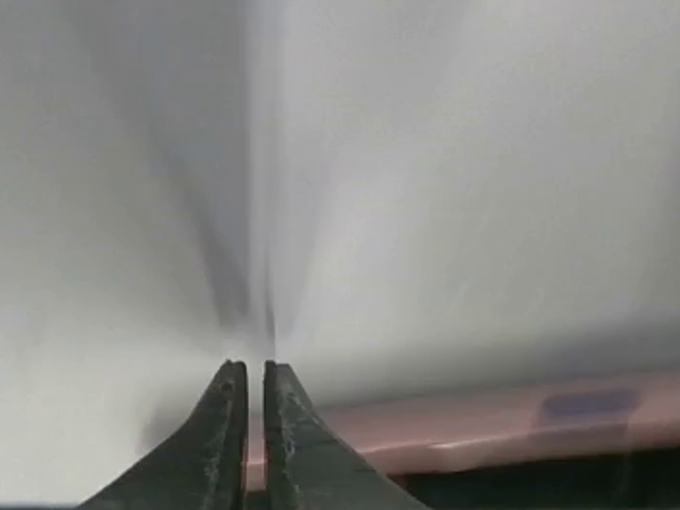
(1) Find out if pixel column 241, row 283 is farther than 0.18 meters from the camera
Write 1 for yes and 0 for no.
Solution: 0
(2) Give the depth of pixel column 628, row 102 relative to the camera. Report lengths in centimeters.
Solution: 12.0 centimeters or so.
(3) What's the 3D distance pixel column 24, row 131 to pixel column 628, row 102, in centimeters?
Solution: About 9.5 centimeters apart.
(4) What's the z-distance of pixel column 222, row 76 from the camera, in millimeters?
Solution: Roughly 114 millimeters from the viewpoint.
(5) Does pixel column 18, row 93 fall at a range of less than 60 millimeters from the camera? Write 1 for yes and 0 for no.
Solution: 0
